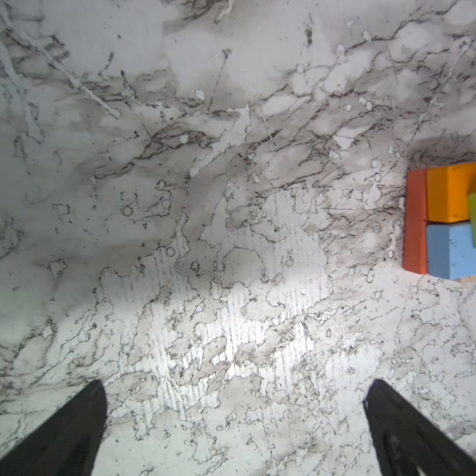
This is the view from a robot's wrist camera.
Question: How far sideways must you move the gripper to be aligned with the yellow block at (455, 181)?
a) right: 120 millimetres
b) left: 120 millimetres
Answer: a

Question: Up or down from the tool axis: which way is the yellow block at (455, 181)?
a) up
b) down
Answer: a

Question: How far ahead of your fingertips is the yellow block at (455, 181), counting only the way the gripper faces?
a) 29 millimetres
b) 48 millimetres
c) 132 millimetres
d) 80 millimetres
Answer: d

